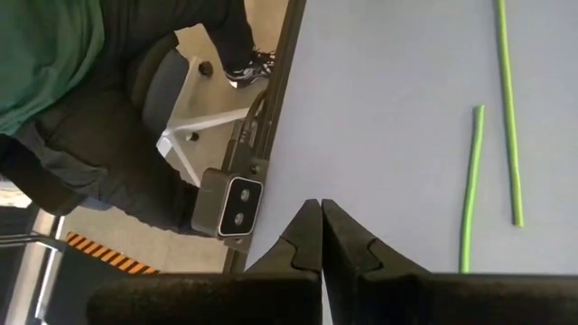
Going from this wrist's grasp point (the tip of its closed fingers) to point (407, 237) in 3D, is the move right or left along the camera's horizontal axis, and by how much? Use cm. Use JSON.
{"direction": "right", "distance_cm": 7.2}

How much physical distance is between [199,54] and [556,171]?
137.1 centimetres

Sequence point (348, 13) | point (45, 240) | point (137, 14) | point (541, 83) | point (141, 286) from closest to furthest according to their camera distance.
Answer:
1. point (141, 286)
2. point (541, 83)
3. point (348, 13)
4. point (137, 14)
5. point (45, 240)

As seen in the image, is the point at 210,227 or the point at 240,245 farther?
the point at 240,245

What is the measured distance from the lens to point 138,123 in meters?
0.698

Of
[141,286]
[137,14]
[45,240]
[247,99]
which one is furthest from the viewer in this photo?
[45,240]

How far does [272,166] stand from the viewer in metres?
0.253

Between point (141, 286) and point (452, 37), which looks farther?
point (452, 37)

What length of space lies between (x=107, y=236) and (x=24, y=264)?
0.629 m

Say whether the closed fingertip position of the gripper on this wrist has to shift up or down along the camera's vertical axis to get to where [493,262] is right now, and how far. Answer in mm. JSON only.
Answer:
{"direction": "down", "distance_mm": 45}

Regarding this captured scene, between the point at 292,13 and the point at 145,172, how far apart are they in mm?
558

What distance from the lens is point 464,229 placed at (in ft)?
0.638

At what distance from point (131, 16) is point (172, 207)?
441 mm

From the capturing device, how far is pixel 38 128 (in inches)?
24.23

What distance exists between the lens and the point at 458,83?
21.0cm

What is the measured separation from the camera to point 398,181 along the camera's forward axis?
0.705 feet

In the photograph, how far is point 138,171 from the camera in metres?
0.661

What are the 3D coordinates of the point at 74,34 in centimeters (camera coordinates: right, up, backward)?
(-42.0, 24.9, -55.2)

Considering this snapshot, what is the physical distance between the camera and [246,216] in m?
0.220

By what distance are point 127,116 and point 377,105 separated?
63.6 cm

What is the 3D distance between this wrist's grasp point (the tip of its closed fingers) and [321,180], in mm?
127

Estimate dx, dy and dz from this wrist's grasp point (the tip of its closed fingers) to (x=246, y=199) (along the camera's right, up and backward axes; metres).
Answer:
(-0.046, -0.008, -0.109)

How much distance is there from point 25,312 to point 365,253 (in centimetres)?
223.6

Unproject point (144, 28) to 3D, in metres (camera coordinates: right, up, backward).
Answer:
(-0.341, 0.311, -0.660)

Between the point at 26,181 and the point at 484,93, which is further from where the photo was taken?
the point at 26,181

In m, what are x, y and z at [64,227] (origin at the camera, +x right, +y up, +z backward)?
(-1.234, -0.344, -1.552)

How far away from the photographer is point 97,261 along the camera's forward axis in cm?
144.3
